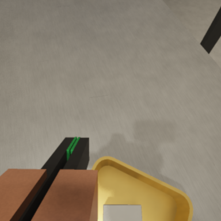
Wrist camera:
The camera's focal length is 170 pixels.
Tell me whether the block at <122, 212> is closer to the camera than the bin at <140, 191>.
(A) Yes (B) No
A
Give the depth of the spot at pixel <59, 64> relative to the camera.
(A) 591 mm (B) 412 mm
B
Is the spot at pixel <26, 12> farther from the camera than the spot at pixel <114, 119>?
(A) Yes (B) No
A
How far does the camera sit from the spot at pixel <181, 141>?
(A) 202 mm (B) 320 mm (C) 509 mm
B
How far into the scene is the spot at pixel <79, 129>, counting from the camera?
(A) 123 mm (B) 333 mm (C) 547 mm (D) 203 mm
B
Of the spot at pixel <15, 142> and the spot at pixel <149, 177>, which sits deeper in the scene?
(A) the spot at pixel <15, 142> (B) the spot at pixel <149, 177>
A
